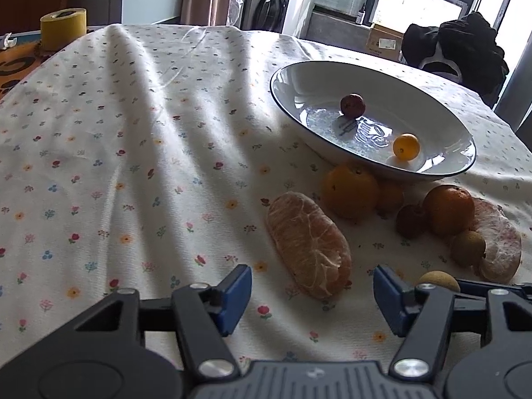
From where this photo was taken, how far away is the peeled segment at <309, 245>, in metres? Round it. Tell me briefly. The peeled segment at <309, 245> appears at a camera distance of 0.19 m.
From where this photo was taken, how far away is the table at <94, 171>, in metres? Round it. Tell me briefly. The table at <94, 171> appears at a camera distance of 0.20 m.
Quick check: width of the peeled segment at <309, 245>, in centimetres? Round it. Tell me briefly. The breadth of the peeled segment at <309, 245> is about 4 cm.
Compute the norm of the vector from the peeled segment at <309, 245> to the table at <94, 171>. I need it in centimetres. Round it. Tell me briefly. The peeled segment at <309, 245> and the table at <94, 171> are 16 cm apart.
